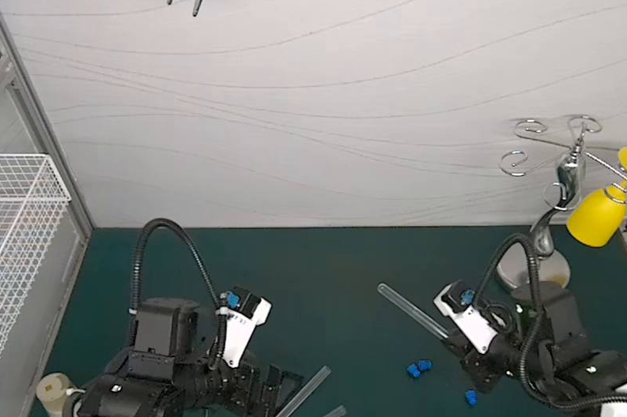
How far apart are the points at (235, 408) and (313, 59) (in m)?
0.584
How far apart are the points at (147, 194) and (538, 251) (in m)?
0.796
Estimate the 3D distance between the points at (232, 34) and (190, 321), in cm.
52.8
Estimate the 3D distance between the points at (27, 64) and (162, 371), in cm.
68.3
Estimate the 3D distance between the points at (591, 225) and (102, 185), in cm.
94.7
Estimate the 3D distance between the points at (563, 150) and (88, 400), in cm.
79.2
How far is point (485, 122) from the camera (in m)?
1.054
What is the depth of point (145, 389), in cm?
55.5
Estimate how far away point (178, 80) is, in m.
1.008
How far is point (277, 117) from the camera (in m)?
1.066
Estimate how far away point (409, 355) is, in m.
0.836
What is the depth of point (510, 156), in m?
0.958
